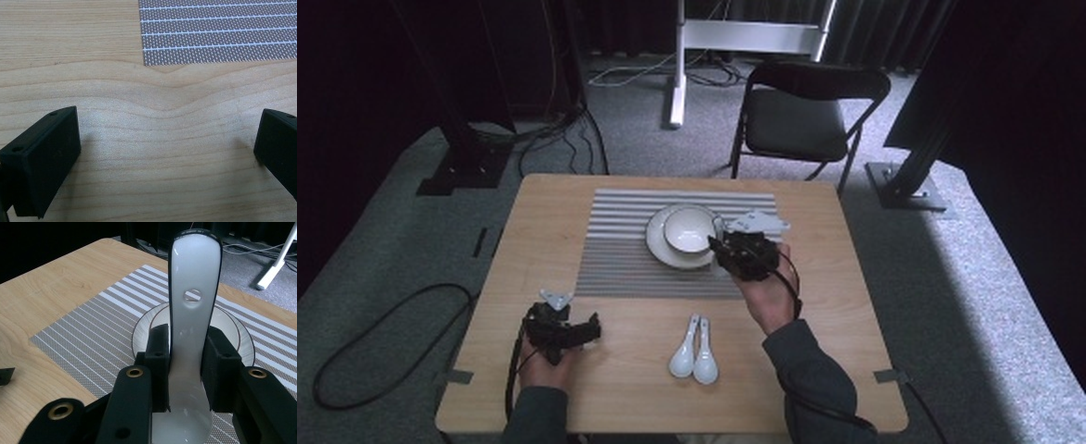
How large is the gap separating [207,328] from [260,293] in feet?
5.055

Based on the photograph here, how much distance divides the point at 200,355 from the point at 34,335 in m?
0.340

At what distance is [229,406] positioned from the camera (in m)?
0.078

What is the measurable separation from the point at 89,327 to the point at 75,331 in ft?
0.079

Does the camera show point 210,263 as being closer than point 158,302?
Yes

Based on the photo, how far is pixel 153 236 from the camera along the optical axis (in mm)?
1631

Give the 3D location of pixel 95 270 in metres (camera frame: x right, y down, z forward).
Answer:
(-0.124, -0.147, 0.483)

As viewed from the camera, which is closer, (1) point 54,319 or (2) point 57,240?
(1) point 54,319

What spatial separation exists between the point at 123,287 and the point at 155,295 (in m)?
0.073

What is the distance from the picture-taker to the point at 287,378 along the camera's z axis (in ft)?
0.934

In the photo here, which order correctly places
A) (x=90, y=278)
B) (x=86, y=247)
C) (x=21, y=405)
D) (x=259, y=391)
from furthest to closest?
(x=86, y=247) > (x=90, y=278) > (x=21, y=405) > (x=259, y=391)

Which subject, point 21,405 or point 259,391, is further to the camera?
point 21,405

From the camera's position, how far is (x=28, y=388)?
0.289 meters

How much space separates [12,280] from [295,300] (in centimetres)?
159.2

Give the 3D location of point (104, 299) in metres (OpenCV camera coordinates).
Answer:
(-0.087, -0.068, 0.412)

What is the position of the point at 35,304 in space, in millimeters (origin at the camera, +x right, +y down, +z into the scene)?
(-217, -55, 406)

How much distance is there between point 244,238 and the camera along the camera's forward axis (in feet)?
6.377

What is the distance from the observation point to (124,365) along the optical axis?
12.13 inches

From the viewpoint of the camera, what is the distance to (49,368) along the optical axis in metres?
0.310

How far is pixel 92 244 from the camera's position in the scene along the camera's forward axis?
1.878 feet

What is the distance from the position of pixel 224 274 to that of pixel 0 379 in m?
1.587

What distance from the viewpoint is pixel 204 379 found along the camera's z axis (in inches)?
3.55

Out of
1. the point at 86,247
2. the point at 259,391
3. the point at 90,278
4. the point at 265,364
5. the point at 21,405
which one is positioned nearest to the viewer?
the point at 259,391
